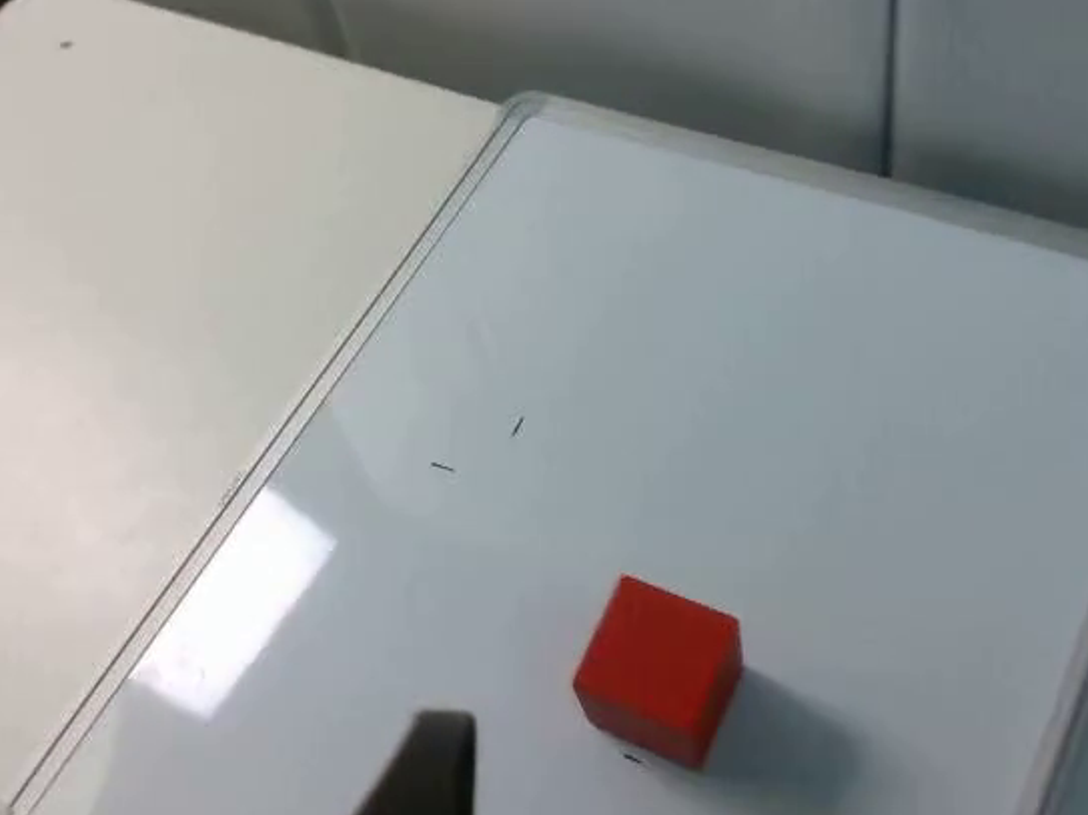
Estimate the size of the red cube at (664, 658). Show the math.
Real size: about 6.1 cm
Edges: (630, 741), (689, 600)
Apparent size = sqrt((689 - 630)^2 + (741 - 600)^2) = 153 px
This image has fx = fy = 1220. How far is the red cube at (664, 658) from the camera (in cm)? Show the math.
Depth = focal length * real size / apparent size = 1220 * 6.1 / 153 = 48.6 cm
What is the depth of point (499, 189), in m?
0.662
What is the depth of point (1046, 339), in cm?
54.5
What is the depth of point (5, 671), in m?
0.584
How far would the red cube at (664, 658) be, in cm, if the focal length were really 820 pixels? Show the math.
Depth = focal length * real size / apparent size = 820 * 6.1 / 153 = 32.7 cm
